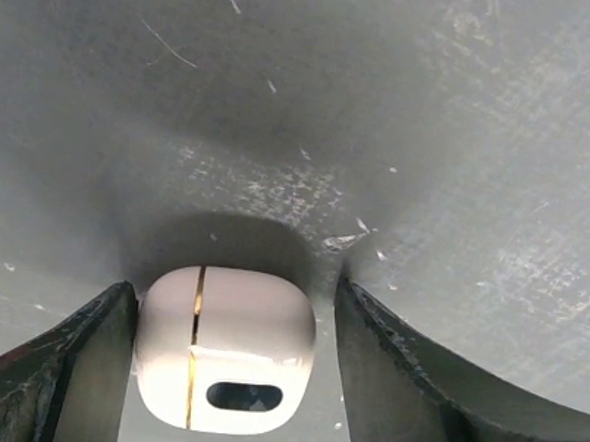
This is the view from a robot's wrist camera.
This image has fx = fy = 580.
How much distance separates the camera from pixel <408, 59>?
A. 0.17 metres
B. 0.11 metres
=> B
How far is it from pixel <514, 99> over to pixel <239, 407>?
A. 0.09 metres
B. 0.05 metres
=> A
So how far away from us is pixel <239, 407> in this picture?
A. 0.14 metres
B. 0.32 metres
C. 0.21 metres
=> A
Need the closer of pixel <495, 115> and pixel <264, 237> to the camera.
A. pixel <264, 237>
B. pixel <495, 115>
=> B
the depth at pixel <514, 99>?
A. 0.12 metres
B. 0.08 metres
=> A
